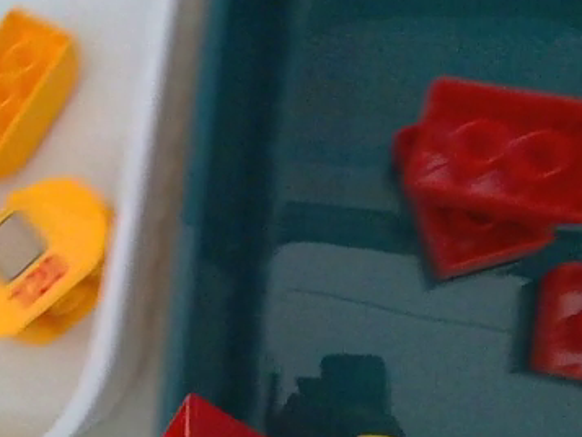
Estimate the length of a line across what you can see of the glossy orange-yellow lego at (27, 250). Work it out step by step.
True span ≈ 5.2 cm
Endpoints: (12, 337), (40, 182)
Apparent span = √((40 - 12)² + (337 - 182)²) = 158 px
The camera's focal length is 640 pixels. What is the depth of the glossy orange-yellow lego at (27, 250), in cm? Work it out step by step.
Depth = focal length · true span / apparent span = 640 · 5.2 / 158 = 21.1 cm
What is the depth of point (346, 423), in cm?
20.7
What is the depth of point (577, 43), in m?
0.22
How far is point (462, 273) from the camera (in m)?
0.21
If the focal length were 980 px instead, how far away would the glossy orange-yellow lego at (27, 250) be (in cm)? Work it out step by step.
Depth = focal length · true span / apparent span = 980 · 5.2 / 158 = 32.3 cm
